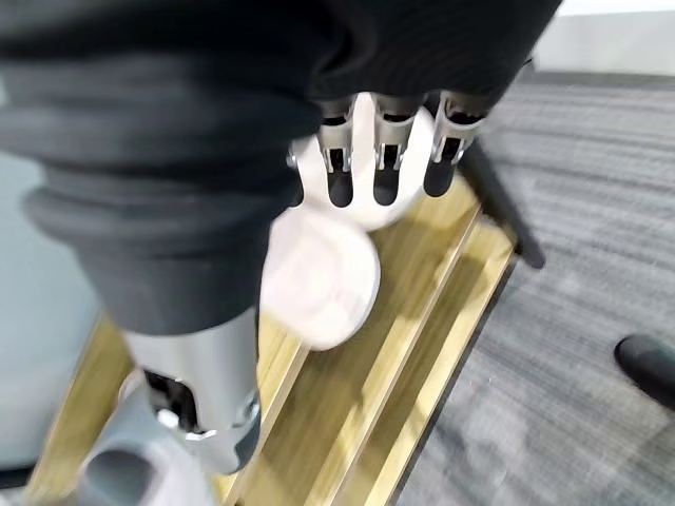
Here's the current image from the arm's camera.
Measured in 3D, the distance from pixel column 638, row 346 to pixel column 220, row 462 is 591 mm.
Measured in 3D, the distance from pixel column 625, row 463 to pixel column 601, row 139 is 481 mm.
Measured in 3D, the distance from pixel column 587, row 161 to pixel column 294, row 487 is 660 mm.
From the lens, pixel column 638, row 346 is about 443 mm away.
